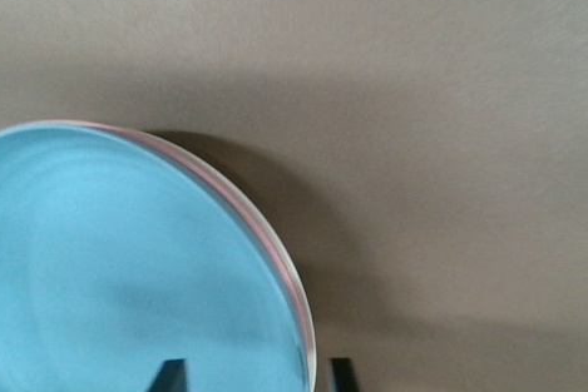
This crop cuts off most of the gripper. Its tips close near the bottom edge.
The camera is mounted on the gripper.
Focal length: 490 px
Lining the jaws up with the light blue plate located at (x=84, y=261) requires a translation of nine centimetres to the left and three centimetres up.
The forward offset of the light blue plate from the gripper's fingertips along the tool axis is seven centimetres.
